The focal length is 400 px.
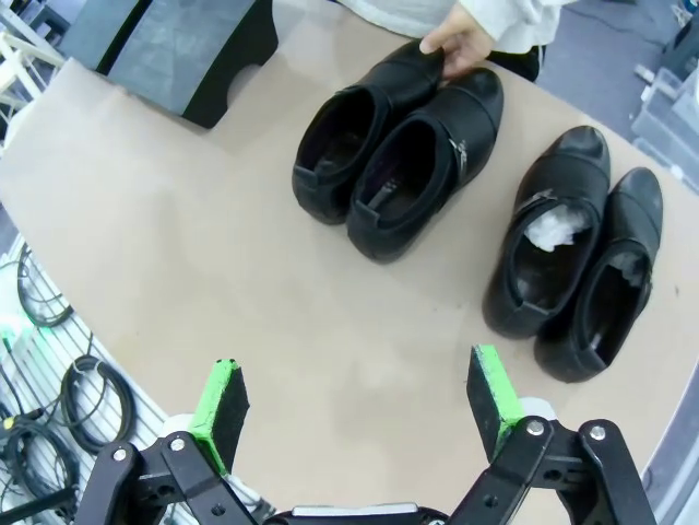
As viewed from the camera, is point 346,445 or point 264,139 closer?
point 346,445

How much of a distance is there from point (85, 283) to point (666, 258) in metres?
0.757

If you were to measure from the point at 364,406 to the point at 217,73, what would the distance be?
0.428 metres

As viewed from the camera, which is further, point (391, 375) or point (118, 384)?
point (118, 384)

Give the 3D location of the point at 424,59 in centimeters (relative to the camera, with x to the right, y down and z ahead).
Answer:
(8.4, -23.9, 39.7)

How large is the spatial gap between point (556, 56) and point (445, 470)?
1.733 meters

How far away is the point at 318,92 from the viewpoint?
0.474 m

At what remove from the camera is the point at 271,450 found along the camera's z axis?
0.388 m

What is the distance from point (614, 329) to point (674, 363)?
0.486 ft

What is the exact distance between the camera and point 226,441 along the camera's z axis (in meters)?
0.105

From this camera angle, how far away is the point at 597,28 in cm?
139.1

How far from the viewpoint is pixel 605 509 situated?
0.200ft

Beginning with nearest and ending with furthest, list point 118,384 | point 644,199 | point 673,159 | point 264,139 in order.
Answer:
1. point 644,199
2. point 264,139
3. point 118,384
4. point 673,159

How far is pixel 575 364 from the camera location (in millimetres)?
290

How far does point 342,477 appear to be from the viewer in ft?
1.220

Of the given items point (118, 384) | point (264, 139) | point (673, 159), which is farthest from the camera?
point (673, 159)

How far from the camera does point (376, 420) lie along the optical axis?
1.249 feet

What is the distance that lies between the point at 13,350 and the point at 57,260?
35.6cm

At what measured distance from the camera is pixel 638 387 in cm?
34.3

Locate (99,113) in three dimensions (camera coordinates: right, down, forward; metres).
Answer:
(-0.425, -0.270, 0.541)

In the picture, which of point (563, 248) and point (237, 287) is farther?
point (237, 287)

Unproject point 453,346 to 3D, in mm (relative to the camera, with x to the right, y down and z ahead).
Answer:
(105, 74, 386)

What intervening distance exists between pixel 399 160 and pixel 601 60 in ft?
5.565
